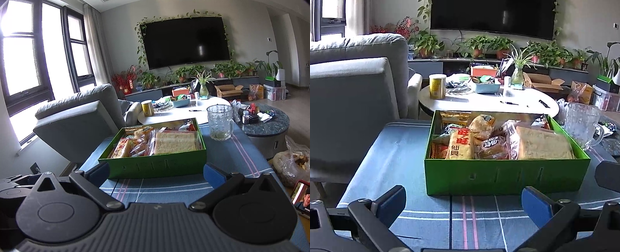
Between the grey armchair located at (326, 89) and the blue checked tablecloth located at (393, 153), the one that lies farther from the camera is the grey armchair.
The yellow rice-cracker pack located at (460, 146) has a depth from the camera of 35 centimetres.
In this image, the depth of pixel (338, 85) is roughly 53 centimetres.
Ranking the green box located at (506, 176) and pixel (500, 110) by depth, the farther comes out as pixel (500, 110).
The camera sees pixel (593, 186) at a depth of 36 centimetres.
